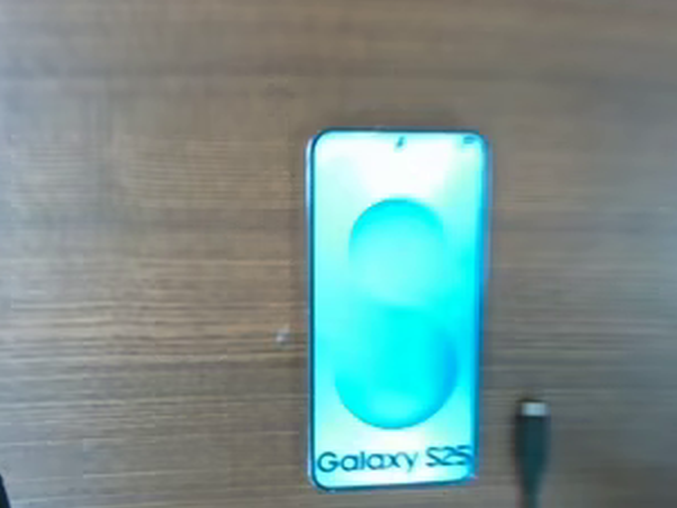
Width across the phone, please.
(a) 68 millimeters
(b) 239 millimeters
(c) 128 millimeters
a

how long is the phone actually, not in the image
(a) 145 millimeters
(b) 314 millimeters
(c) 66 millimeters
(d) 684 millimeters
a

